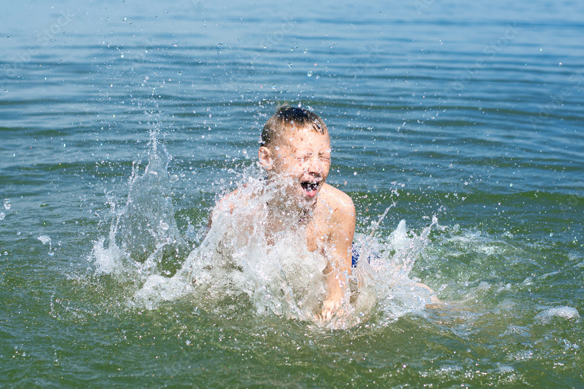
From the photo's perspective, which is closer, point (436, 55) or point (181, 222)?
point (181, 222)

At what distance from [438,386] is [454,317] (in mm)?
843

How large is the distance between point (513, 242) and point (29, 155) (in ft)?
17.3

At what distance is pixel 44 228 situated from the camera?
5.16m

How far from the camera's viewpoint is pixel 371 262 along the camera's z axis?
15.3ft

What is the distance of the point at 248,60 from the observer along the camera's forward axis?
12.1 metres

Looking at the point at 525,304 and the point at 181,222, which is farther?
the point at 181,222

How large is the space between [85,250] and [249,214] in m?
1.43

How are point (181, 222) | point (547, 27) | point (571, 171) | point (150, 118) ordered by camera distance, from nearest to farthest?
1. point (181, 222)
2. point (571, 171)
3. point (150, 118)
4. point (547, 27)

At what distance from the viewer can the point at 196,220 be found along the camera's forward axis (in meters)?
5.59

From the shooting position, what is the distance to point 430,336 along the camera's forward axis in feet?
12.0

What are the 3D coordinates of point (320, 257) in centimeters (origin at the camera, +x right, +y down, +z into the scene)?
(19, 42, 410)

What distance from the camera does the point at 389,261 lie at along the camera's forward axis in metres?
4.90

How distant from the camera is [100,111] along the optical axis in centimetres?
885

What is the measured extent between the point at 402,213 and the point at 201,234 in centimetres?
198

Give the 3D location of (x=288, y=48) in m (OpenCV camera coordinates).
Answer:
(-0.08, -3.16, 13.40)

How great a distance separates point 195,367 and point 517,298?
2317 millimetres

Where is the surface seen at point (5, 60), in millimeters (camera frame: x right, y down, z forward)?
(-5460, -2567, 11863)

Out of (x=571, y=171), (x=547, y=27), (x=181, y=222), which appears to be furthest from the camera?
(x=547, y=27)

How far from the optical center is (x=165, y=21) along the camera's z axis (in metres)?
17.0

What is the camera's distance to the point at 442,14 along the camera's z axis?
2027 centimetres

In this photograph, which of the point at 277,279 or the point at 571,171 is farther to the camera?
the point at 571,171

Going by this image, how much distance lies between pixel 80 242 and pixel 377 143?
417 cm
